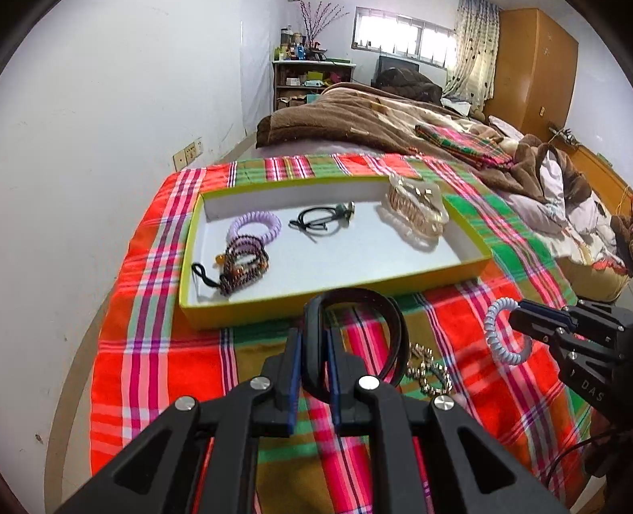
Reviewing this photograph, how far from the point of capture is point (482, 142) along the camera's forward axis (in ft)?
2.583

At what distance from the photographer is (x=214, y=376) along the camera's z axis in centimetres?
14.3

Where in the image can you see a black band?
[391,317]

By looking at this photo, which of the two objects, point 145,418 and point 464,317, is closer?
point 145,418

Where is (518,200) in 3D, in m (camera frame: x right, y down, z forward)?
(0.564, -0.169, 0.503)

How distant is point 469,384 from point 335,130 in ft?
1.605

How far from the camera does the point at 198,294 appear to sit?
0.188 m

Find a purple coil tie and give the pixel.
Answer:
(256,217)

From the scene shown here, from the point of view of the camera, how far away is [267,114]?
1938 mm

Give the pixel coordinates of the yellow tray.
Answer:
(315,289)

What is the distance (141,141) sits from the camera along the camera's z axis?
69.0 cm

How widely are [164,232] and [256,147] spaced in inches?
12.91

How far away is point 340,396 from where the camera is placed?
0.236ft

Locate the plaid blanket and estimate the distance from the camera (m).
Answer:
(164, 357), 0.146 m

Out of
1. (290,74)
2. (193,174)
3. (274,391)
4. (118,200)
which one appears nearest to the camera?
(274,391)

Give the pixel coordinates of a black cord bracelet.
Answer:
(320, 218)

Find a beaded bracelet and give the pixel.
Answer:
(244, 267)

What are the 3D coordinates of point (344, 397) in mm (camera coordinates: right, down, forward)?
(10, 46, 72)

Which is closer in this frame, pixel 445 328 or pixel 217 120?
pixel 445 328

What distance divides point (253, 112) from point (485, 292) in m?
1.953

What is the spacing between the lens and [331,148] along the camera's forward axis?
0.469m

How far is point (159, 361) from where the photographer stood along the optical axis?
14.2cm

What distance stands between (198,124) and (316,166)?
106.1cm
